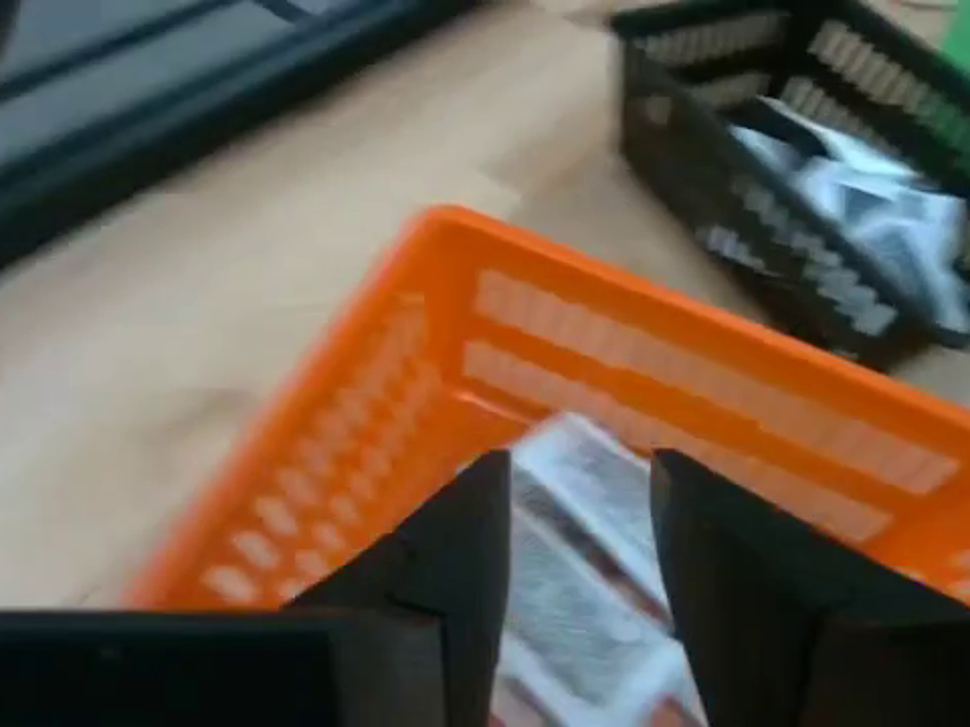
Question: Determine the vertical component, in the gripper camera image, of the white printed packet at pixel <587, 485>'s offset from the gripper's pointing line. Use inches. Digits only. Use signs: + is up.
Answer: -1.0

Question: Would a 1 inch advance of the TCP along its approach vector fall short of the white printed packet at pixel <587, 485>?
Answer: Yes

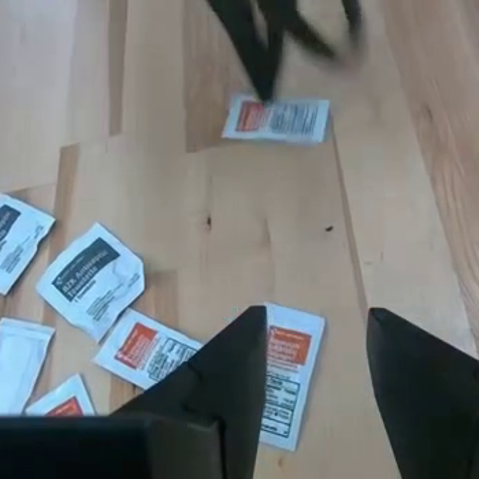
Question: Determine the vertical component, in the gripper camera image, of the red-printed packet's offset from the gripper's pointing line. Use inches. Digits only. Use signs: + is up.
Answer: -2.7

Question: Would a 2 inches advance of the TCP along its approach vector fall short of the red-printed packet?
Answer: Yes

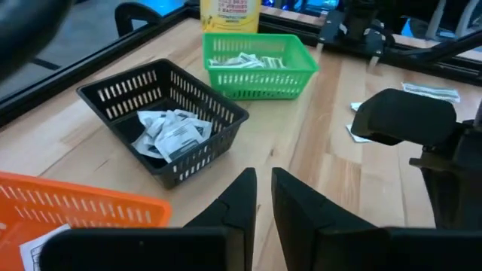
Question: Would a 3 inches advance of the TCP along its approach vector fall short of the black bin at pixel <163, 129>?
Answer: Yes

